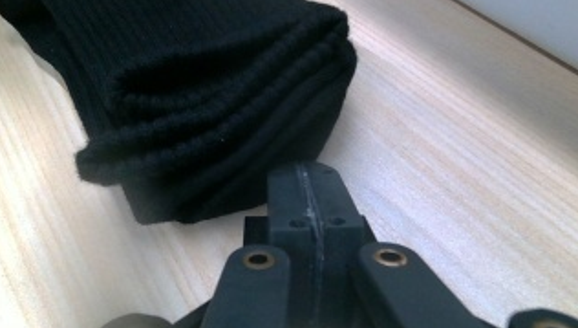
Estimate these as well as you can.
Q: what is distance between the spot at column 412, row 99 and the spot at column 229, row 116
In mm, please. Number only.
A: 63
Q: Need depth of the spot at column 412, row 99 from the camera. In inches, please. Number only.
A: 5.2
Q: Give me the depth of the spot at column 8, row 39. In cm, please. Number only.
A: 16.3
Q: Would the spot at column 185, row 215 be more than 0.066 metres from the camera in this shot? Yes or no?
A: yes
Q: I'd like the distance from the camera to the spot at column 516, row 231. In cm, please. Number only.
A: 10.8
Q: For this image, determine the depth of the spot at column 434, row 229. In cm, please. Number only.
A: 11.0
